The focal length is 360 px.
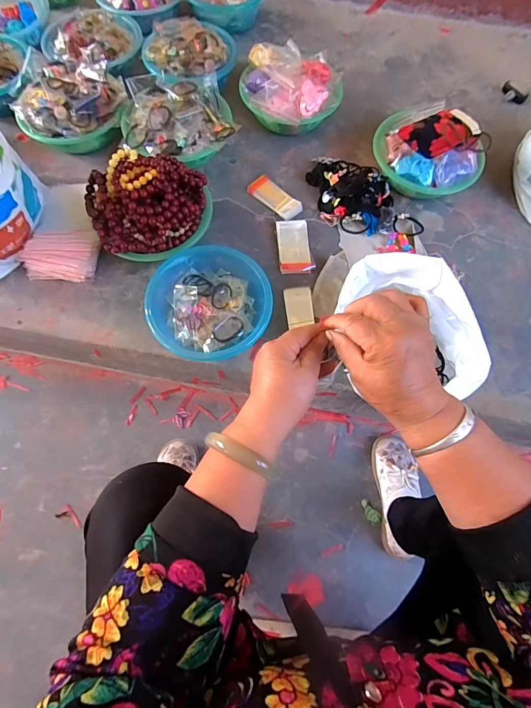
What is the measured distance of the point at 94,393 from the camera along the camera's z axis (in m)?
0.843

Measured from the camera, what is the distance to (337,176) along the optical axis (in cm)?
78.2

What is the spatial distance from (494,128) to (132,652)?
1269 mm

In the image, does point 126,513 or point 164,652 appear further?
point 126,513

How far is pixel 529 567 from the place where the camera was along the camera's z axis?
0.885 feet

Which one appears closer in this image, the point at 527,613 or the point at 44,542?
the point at 527,613

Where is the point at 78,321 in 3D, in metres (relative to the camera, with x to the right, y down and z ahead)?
(-0.371, -0.065, 0.707)

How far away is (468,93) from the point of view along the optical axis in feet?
3.199

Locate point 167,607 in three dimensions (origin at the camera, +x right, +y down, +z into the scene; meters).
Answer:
(-0.070, 0.179, 0.252)

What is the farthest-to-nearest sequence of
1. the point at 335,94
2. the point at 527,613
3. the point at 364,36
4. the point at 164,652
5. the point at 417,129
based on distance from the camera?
the point at 364,36
the point at 335,94
the point at 417,129
the point at 527,613
the point at 164,652

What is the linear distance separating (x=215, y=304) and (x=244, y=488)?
1.440 feet

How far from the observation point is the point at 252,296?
70.6 centimetres

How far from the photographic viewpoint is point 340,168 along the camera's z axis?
823 millimetres

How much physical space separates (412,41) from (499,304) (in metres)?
0.868

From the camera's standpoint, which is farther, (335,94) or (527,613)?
(335,94)

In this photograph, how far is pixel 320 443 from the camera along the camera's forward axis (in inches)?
32.38

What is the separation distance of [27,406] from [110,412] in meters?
0.193

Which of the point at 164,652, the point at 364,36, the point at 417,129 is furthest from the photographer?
the point at 364,36

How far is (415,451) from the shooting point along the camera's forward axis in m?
0.309

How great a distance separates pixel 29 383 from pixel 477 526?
36.81 inches

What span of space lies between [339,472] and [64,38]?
4.030 feet

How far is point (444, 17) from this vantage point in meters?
1.114

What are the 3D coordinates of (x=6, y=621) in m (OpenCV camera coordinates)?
(-0.507, 0.523, 0.697)
